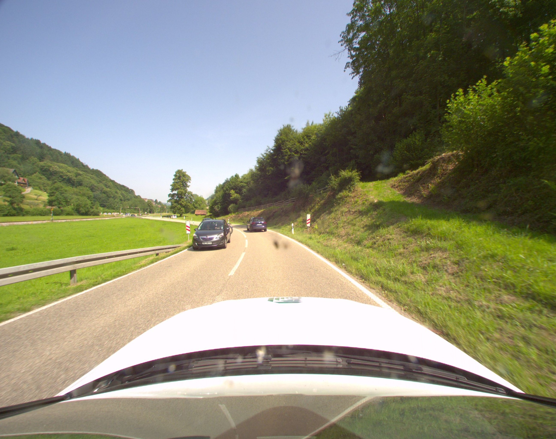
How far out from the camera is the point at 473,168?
8.30 m

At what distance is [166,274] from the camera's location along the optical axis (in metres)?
6.16

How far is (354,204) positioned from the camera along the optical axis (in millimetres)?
12506

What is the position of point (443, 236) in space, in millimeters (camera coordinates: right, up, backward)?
(4113, -451, -5282)

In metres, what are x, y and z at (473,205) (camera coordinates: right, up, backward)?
(6.58, 0.42, -7.14)

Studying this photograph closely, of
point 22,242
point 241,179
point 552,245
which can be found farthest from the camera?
point 241,179

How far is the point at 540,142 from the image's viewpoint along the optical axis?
18.1 ft

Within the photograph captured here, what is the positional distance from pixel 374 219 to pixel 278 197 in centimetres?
4146

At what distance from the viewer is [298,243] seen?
12.3 meters

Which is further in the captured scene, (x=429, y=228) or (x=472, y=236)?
(x=429, y=228)

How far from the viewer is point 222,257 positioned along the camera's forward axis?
8501 mm

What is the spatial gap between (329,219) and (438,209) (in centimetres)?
687

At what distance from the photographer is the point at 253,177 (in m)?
61.8

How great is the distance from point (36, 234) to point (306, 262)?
1927 inches

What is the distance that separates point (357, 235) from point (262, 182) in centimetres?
5429

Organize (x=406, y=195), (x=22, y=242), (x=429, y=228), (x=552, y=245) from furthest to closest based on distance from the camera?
(x=22, y=242) > (x=406, y=195) > (x=429, y=228) > (x=552, y=245)

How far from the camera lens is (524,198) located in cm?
580

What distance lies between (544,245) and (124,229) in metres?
56.2

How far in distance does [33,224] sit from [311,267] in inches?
3485

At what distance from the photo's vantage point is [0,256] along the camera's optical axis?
17.8m

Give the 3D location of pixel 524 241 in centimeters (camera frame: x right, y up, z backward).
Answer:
(476, -45, -409)

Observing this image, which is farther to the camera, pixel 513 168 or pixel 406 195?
pixel 406 195

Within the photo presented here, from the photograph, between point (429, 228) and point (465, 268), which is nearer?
point (465, 268)
